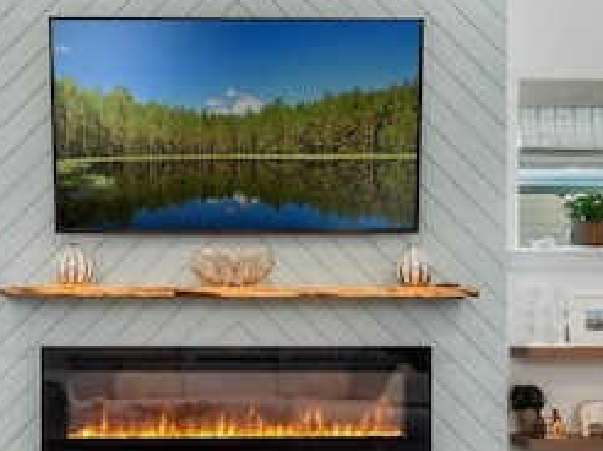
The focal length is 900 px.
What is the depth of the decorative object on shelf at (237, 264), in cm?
381.1
